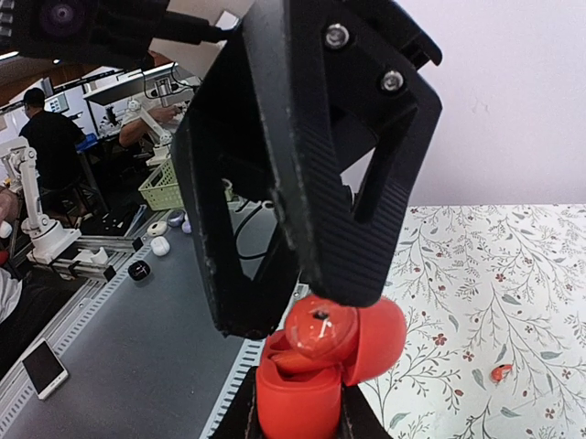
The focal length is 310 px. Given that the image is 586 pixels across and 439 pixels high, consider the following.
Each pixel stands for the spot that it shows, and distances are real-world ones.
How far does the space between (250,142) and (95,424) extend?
448 mm

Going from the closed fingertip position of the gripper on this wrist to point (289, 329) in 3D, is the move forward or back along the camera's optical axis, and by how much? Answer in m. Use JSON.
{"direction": "back", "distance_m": 0.020}

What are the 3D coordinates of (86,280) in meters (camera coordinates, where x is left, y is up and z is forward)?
(0.492, -0.148, 0.618)

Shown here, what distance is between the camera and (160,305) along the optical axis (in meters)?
0.513

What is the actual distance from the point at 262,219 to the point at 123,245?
359mm

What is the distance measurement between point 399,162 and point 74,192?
3.266 metres

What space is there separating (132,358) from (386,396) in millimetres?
375

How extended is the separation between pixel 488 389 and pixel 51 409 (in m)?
0.612

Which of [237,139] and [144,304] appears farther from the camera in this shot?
[144,304]

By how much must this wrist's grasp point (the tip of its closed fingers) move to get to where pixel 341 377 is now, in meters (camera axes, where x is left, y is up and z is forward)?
(-0.010, 0.015, -0.027)

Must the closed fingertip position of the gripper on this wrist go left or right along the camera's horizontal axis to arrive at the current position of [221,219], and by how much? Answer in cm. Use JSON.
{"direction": "left", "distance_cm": 2.2}

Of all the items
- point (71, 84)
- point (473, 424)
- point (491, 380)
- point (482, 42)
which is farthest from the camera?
point (71, 84)

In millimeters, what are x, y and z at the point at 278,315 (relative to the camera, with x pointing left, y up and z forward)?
(4, -27, 85)

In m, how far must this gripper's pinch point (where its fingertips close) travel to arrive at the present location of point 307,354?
0.031

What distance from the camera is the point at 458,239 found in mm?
523

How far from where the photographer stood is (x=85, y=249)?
2.434ft

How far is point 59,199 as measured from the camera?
2.519 m

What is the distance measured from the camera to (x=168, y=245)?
0.661 m

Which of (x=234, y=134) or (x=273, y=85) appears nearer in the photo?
(x=273, y=85)

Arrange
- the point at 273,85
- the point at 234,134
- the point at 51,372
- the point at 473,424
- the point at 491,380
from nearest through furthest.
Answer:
the point at 273,85
the point at 234,134
the point at 473,424
the point at 491,380
the point at 51,372

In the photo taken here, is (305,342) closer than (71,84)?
Yes

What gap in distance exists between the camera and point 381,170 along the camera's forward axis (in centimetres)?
7.5

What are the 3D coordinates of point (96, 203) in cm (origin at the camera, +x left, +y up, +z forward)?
(220.3, 16.0, 300.4)

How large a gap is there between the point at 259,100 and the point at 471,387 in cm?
37.9

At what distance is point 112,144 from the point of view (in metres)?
3.374

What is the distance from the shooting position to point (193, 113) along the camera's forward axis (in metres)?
0.103

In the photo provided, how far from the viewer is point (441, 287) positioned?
43.4 cm
